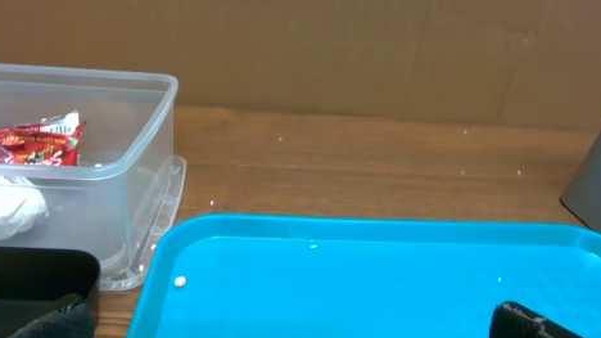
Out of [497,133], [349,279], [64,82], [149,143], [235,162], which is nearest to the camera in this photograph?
[149,143]

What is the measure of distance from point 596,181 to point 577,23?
26.5 cm

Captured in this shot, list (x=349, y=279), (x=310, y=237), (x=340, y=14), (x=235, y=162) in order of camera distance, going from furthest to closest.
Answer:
(x=340, y=14) > (x=235, y=162) > (x=310, y=237) > (x=349, y=279)

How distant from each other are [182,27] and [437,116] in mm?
384

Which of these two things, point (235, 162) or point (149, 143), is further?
point (235, 162)

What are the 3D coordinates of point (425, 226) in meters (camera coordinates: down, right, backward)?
(0.053, 0.114, -0.382)

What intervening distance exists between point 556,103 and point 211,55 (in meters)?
0.509

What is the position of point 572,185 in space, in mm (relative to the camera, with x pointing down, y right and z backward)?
(18, 293, -452)

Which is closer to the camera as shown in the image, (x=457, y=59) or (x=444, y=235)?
(x=444, y=235)

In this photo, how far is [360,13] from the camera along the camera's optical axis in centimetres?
55.0

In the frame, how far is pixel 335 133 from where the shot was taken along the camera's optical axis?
1.853ft

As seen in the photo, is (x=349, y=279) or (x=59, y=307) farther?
(x=349, y=279)

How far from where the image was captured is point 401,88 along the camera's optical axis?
23.72 inches

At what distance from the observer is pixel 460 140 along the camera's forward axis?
0.579 metres

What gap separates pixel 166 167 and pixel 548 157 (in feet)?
1.601

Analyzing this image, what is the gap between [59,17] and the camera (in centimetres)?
54.2

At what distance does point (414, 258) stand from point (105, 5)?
488mm

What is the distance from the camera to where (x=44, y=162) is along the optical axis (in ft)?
1.251

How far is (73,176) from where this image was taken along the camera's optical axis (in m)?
0.248

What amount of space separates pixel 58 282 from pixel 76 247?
0.085 feet

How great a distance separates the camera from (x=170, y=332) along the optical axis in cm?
27.3

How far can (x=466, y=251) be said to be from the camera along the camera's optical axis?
37.4 centimetres

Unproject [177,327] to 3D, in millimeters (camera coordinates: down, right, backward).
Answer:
(106, -82, -277)
